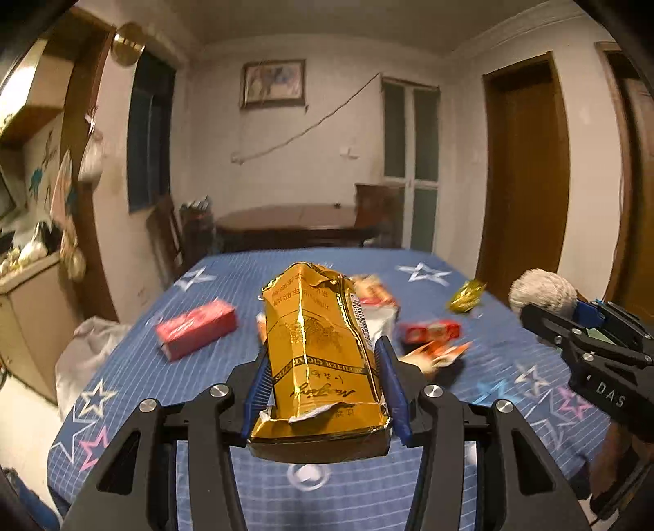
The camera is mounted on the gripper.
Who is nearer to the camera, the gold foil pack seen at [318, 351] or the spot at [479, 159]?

gold foil pack seen at [318, 351]

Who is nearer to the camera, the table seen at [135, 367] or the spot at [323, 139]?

table seen at [135, 367]

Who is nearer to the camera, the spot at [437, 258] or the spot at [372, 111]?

spot at [437, 258]

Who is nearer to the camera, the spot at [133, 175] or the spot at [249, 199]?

spot at [133, 175]

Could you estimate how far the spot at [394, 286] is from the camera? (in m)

0.55

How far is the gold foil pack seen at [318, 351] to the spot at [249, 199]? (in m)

2.31

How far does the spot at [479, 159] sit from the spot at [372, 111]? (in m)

1.08

